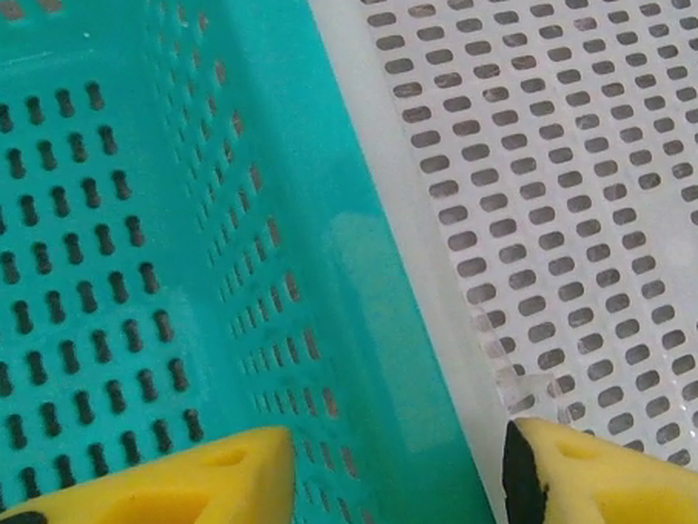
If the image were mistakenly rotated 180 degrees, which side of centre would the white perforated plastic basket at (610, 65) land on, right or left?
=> left
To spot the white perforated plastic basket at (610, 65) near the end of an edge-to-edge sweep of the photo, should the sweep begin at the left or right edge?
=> left
